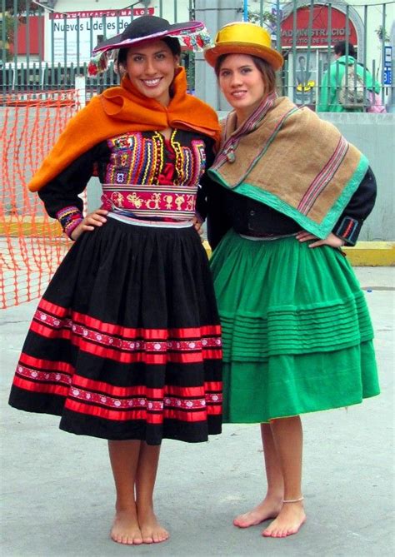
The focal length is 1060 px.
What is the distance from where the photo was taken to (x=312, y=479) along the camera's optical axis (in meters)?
4.45

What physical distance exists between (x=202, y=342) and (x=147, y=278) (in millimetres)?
317

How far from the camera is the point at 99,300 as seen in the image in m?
3.58

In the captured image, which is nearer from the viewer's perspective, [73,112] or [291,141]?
[291,141]

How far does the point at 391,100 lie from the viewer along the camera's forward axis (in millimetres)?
10836

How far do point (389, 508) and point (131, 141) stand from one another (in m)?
1.74

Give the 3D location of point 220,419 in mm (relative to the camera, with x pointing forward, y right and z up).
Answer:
(3756, 81, -500)

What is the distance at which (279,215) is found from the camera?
378 cm

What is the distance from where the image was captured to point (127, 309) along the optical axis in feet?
11.8

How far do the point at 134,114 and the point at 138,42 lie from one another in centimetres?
25

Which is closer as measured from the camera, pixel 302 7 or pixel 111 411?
pixel 111 411

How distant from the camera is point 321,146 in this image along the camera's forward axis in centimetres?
375

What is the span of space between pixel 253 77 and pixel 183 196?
1.60 ft

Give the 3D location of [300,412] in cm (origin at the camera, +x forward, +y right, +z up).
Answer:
(364, 35, -46)

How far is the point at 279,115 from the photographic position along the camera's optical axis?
12.3ft

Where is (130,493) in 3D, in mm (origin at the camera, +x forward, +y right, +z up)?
(3771, -239, -767)

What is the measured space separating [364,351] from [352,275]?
291mm

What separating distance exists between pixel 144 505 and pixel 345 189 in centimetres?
135

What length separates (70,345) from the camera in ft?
12.2

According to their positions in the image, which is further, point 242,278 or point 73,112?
point 73,112

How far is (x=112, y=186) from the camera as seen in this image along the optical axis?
3.73 m
